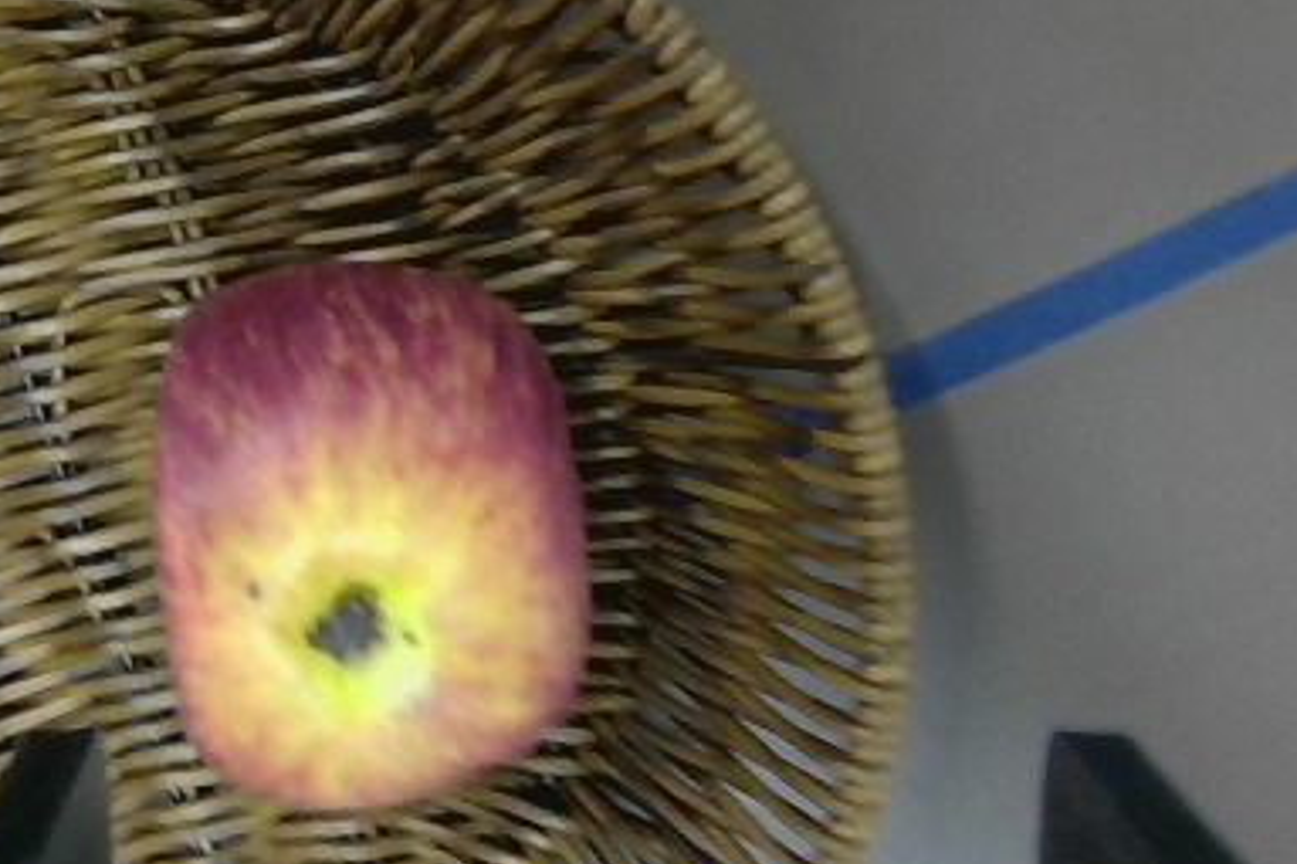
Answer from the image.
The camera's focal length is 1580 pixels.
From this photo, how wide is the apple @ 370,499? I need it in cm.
Approx. 6.1 cm

